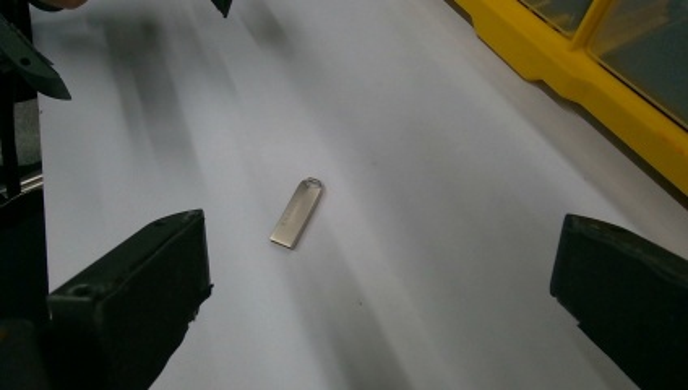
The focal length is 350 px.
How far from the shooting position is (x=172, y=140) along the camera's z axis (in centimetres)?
21.2

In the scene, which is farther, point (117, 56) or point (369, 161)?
point (117, 56)

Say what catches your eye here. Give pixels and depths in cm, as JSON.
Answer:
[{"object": "stick", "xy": [296, 213], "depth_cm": 17.8}]

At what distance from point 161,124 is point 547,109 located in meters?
0.230

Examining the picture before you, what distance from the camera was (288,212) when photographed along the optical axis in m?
0.179

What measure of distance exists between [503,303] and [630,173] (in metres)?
0.097

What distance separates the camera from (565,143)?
0.610 feet

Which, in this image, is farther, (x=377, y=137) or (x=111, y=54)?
(x=111, y=54)

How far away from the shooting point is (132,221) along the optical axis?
187mm

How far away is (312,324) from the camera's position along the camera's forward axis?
0.153m

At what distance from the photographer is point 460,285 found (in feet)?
0.510

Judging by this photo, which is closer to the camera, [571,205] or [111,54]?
[571,205]

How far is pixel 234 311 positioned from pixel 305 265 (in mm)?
38

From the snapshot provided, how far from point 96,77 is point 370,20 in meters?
0.198

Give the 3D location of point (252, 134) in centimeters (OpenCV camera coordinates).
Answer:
(-5.4, -3.6, 21.0)

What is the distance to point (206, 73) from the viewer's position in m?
0.239

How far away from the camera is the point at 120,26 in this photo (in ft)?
0.891

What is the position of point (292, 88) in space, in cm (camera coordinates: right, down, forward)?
(-3.2, -6.8, 22.5)
